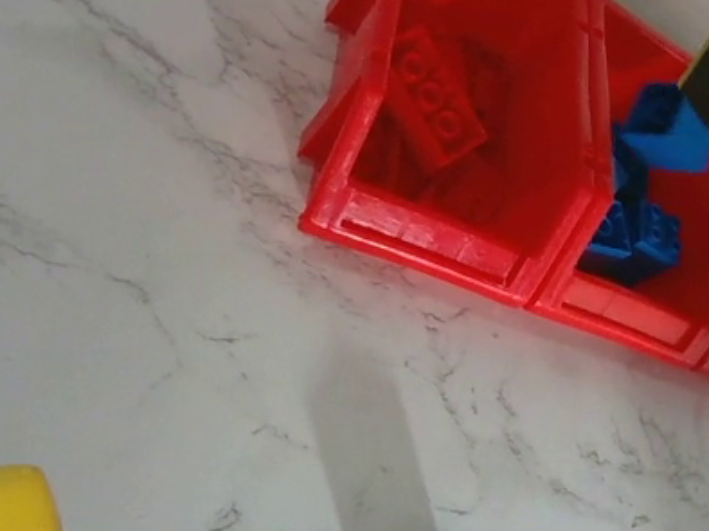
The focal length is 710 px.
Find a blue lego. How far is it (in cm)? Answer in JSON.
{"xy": [666, 134], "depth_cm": 37.8}
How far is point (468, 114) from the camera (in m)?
0.348
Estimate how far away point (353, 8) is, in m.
0.368
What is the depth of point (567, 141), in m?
0.341
